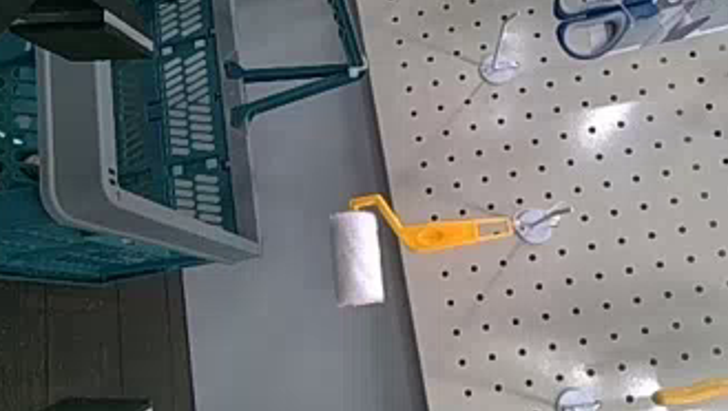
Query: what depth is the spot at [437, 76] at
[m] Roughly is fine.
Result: 0.52
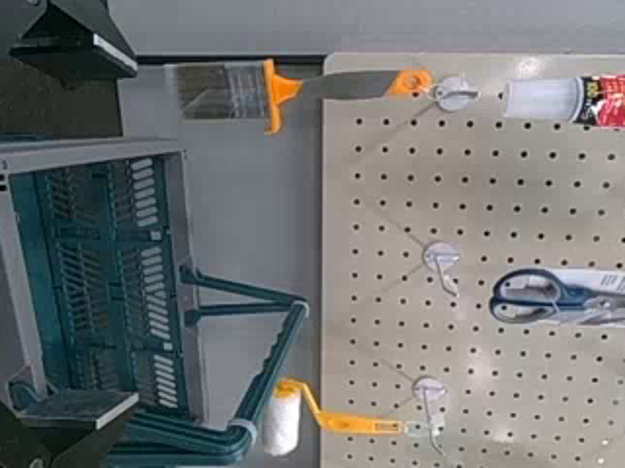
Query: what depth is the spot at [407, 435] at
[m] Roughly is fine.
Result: 0.54
